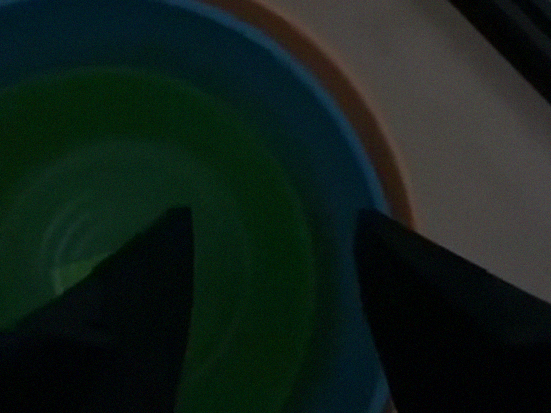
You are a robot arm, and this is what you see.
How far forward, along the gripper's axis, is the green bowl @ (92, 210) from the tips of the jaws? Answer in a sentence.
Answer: Only counting the approach direction, the green bowl @ (92, 210) is forward of the fingertip plane by 6.4 cm.
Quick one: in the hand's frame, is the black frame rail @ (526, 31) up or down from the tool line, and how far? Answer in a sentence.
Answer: The up/down offset of the black frame rail @ (526, 31) from the tool axis, in the end effector's frame, is 2.5 cm up.
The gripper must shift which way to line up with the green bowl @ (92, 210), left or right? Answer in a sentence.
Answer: To grasp the green bowl @ (92, 210), the jaws have to slide left.
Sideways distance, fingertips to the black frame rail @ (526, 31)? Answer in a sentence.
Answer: The left/right gap between the gripper fingers and the black frame rail @ (526, 31) measures 12.0 cm to the right.
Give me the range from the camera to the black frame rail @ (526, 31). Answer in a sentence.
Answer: The black frame rail @ (526, 31) is at a depth of 21.3 cm.
